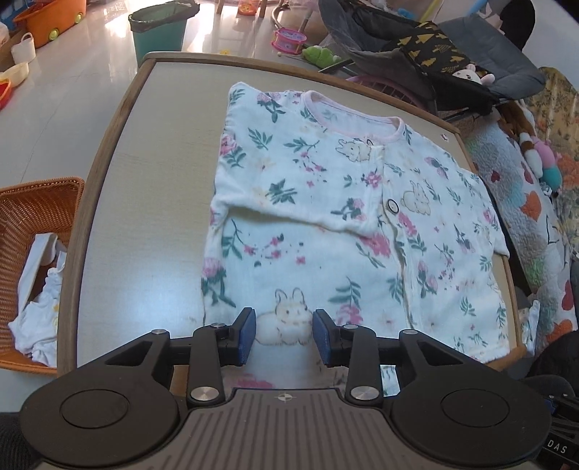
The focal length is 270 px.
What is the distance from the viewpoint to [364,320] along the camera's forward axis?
0.190m

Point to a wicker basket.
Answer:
[33, 210]

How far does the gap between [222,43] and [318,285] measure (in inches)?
56.26

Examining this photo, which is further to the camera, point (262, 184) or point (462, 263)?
point (462, 263)

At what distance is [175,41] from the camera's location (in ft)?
2.540

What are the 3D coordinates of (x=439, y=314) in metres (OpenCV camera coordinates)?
(0.139, 0.058, 0.213)

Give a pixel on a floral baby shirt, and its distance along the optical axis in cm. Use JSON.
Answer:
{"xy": [347, 224], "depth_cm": 21.0}

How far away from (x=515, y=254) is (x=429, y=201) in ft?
2.720

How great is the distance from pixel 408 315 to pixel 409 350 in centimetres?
13.4

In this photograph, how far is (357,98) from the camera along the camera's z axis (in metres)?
0.314

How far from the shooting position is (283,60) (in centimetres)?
110.6

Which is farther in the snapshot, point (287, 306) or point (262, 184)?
point (262, 184)

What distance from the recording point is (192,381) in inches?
2.59

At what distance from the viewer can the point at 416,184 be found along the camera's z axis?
268mm

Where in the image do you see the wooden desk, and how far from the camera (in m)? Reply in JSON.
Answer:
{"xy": [145, 188], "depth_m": 0.184}

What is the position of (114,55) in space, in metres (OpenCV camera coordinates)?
(-0.822, -0.936, 0.846)

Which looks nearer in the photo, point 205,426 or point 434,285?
point 205,426

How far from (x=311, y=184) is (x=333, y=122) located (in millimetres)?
106

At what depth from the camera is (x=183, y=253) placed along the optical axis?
0.176 m

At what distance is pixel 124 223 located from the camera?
17.0cm
